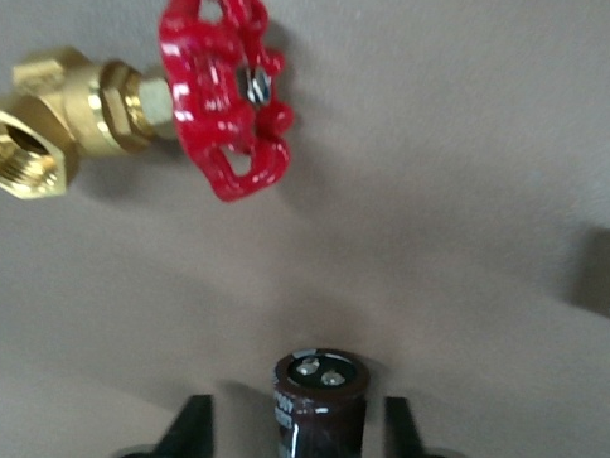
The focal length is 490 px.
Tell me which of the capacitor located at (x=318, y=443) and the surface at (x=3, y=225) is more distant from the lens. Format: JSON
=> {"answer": "surface at (x=3, y=225)"}
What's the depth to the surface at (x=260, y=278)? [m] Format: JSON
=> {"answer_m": 0.155}
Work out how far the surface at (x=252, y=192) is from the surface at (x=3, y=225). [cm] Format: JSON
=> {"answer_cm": 9.6}
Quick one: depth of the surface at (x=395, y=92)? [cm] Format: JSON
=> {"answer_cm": 13.8}
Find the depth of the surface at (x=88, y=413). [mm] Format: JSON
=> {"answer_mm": 174}
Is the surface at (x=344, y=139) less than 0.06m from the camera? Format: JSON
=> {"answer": false}
